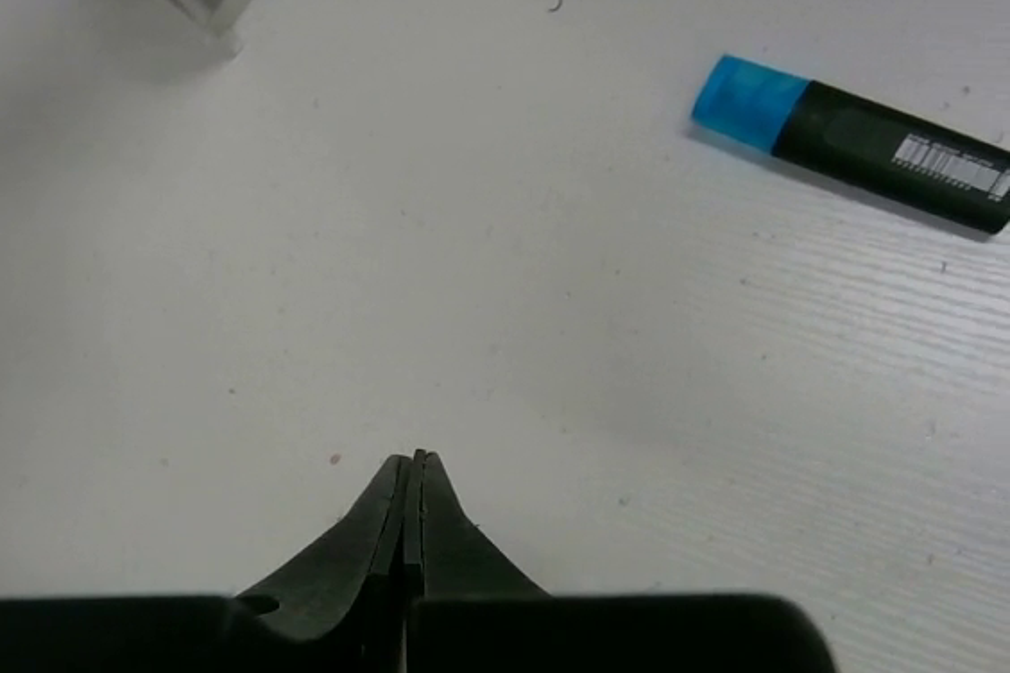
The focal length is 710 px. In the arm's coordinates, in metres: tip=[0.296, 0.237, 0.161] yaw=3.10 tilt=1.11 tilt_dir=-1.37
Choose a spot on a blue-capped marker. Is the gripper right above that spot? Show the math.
Blue-capped marker: pixel (808, 122)
Spot straight below the gripper: (585, 485)
Error right in the image ≈ 0.088 m
Error up in the image ≈ 0.116 m
Image right, in the arm's axes = (cos(yaw), sin(yaw)) = (cos(3.10), sin(3.10)) = (-0.999, 0.042)
Image up, in the arm's axes = (-sin(yaw), cos(yaw)) = (-0.042, -0.999)
Move = error right × image right + error up × image up = 0.088 × (-0.999, 0.042) + 0.116 × (-0.042, -0.999) = (-0.093, -0.112) m
Target = tip + move = (0.296, 0.237) + (-0.093, -0.112) = (0.203, 0.125) m
Length of the move = √((-0.093)² + (-0.112)²) = 0.146 m
Lined up (within 0.02 m)? 0.146 ≥ 0.02, so no
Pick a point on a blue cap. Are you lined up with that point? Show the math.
Blue cap: pixel (745, 102)
Spot straight below the gripper: (585, 485)
Error right in the image ≈ 0.070 m
Error up in the image ≈ 0.128 m
Image right, in the arm's axes = (cos(yaw), sin(yaw)) = (cos(3.10), sin(3.10)) = (-0.999, 0.042)
Image up, in the arm's axes = (-sin(yaw), cos(yaw)) = (-0.042, -0.999)
Move = error right × image right + error up × image up = 0.070 × (-0.999, 0.042) + 0.128 × (-0.042, -0.999) = (-0.075, -0.125) m
Target = tip + move = (0.296, 0.237) + (-0.075, -0.125) = (0.221, 0.112) m
Length of the move = √((-0.075)² + (-0.125)²) = 0.146 m
Lined up (within 0.02 m)? 0.146 ≥ 0.02, so no
